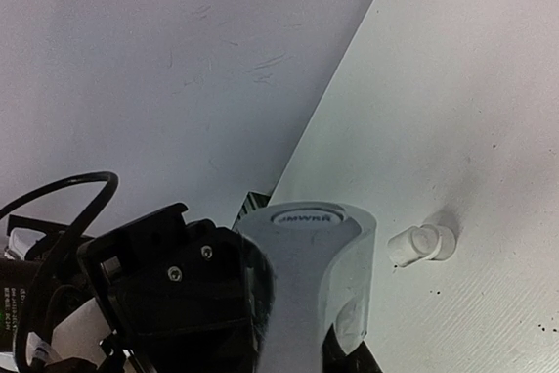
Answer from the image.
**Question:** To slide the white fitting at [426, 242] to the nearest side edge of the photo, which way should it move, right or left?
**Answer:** right

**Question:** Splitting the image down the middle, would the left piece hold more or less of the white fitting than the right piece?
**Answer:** less

